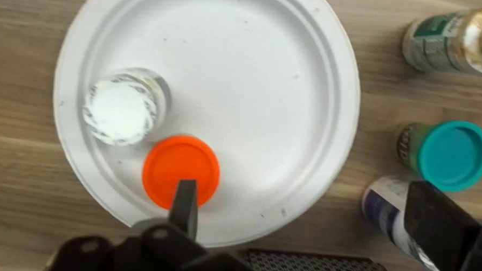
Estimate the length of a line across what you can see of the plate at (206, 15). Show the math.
True size ≈ 21.9 cm
Edges: (59, 53), (355, 132)
Size in the image = √((355 - 59)² + (132 - 53)²) = 306 px
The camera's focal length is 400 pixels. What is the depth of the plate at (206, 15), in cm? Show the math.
Depth = focal length × true size / size in the image = 400 × 21.9 / 306 = 28.6 cm
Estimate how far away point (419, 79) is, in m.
0.315
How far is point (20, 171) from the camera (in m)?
0.301
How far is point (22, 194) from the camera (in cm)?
30.5
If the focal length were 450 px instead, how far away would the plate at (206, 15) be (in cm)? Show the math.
Depth = focal length × true size / size in the image = 450 × 21.9 / 306 = 32.2 cm
